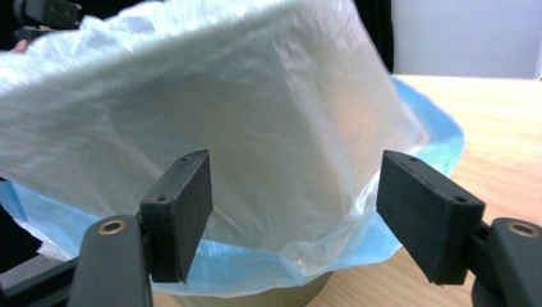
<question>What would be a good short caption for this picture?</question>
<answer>Plastic liners over a bin</answer>
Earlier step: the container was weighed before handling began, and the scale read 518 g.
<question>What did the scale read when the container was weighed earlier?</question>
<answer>518 g</answer>
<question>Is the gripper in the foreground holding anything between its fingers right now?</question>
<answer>No, its two black fingers are spread apart with nothing clearly gripped between them.</answer>
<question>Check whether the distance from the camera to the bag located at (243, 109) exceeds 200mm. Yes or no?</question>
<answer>No.</answer>
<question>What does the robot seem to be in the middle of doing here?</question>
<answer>It seems to be handling a plastic liner at a bin, perhaps fitting or removing it.</answer>
